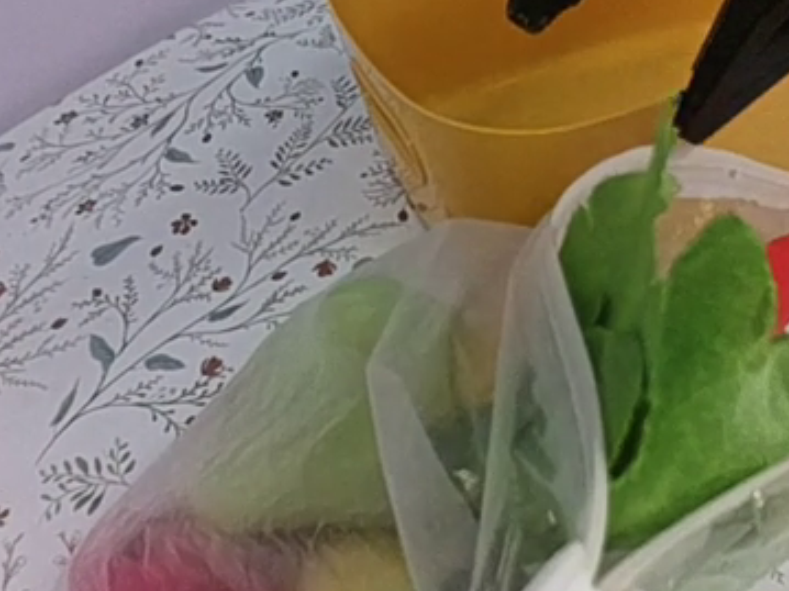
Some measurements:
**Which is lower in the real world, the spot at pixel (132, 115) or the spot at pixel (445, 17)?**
spot at pixel (132, 115)

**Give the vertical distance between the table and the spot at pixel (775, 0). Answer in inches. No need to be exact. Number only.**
8

